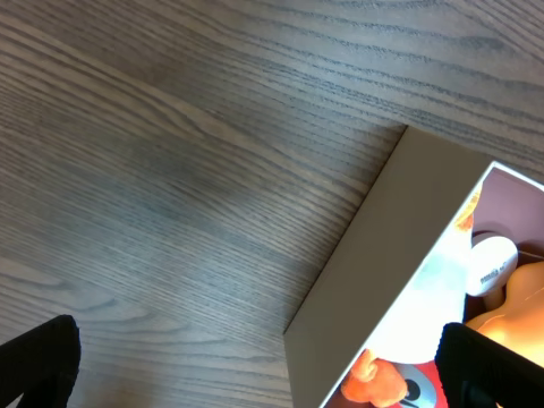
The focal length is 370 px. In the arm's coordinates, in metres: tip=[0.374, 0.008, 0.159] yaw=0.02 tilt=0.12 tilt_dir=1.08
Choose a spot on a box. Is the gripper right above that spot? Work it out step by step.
Box: pixel (434, 173)
Going straight down, the gripper lands at: (246, 170)
Offset right in the picture ≈ 0.099 m
Offset up in the picture ≈ 0.014 m
Picture right, in the arm's axes = (cos(yaw), sin(yaw)) = (cos(0.02), sin(0.02)) = (1.000, 0.020)
Picture up, in the arm's axes = (-sin(yaw), cos(yaw)) = (-0.020, 1.000)
Move = offset right × picture right + offset up × picture up = 0.099 × (1.000, 0.020) + 0.014 × (-0.020, 1.000) = (0.099, 0.016) m
Goal = tip + move = (0.374, 0.008) + (0.099, 0.016) = (0.473, 0.024) m
Length of the move = √(0.099² + 0.016²) = 0.100 m
Lined up (within 0.02 m)? 0.100 ≥ 0.02, so no
